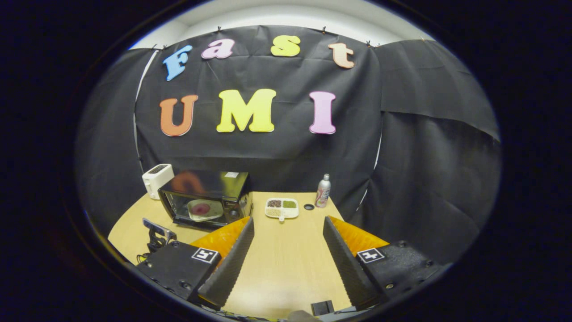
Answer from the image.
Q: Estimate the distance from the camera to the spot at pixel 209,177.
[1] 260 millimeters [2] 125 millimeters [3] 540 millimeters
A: 3
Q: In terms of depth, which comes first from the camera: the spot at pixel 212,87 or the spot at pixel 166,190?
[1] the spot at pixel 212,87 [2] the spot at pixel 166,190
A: 2
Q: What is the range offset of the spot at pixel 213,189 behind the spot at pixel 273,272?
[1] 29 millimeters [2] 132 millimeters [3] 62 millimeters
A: 2
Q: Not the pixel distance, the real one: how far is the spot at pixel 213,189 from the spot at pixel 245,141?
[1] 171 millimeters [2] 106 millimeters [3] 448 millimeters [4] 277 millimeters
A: 3
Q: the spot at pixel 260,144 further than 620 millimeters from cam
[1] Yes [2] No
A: 1
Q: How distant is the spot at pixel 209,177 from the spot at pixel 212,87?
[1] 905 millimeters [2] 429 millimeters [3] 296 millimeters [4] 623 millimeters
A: 4
